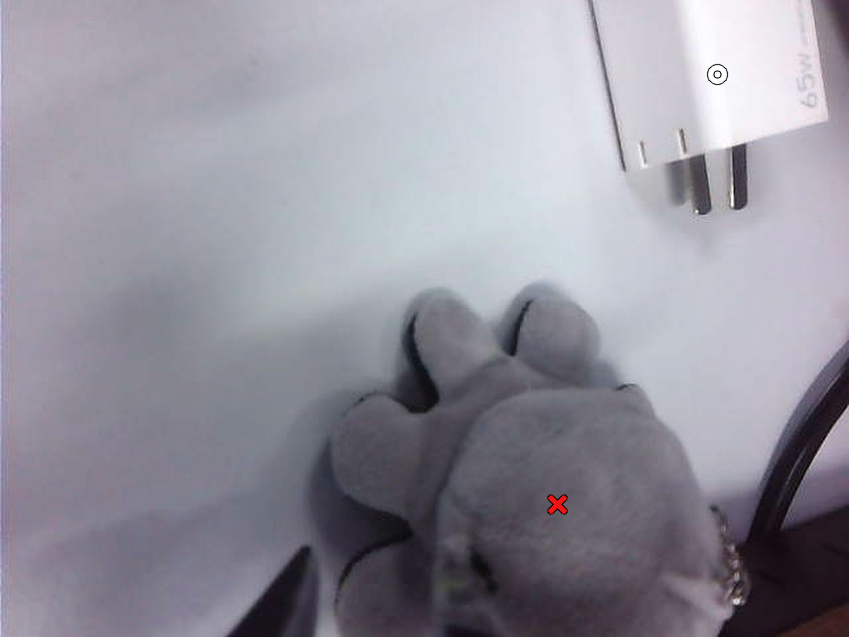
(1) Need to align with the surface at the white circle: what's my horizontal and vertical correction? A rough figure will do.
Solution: Right by 0.07 m; up by 0.06 m.
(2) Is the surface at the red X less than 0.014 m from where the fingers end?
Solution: No.
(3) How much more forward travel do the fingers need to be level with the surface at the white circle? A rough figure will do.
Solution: 0.08 m.
